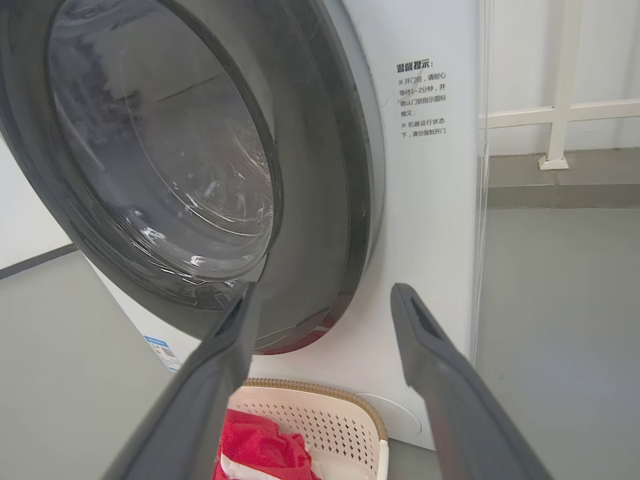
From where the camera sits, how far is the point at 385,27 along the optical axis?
0.616 ft

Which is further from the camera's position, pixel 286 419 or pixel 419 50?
pixel 286 419

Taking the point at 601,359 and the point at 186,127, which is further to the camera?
the point at 601,359

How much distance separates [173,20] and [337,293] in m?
0.251

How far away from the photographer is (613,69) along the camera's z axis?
0.776 metres

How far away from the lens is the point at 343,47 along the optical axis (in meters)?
0.181

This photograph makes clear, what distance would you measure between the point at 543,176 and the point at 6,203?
6.056 feet

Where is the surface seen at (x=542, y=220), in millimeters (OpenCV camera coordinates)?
(589, -51, 864)

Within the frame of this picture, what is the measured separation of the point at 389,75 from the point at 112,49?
0.268 m

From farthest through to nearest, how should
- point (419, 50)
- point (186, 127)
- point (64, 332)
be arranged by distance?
point (64, 332) → point (186, 127) → point (419, 50)

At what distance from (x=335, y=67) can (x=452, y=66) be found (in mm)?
67

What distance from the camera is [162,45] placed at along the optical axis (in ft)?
0.886

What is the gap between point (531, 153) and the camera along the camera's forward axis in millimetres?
927

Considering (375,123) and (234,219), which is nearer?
(375,123)

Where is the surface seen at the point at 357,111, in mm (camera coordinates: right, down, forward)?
(21, -74, 189)

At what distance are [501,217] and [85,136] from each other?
0.960 m

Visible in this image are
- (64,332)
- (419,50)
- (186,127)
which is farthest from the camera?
(64,332)

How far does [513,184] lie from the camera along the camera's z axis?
86.1 centimetres

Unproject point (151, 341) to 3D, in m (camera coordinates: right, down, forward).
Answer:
(-0.321, 0.193, 0.606)

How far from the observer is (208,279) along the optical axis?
15.29 inches

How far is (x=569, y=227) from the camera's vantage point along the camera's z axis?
0.809 metres

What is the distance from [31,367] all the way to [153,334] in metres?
0.521

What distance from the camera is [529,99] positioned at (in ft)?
2.784
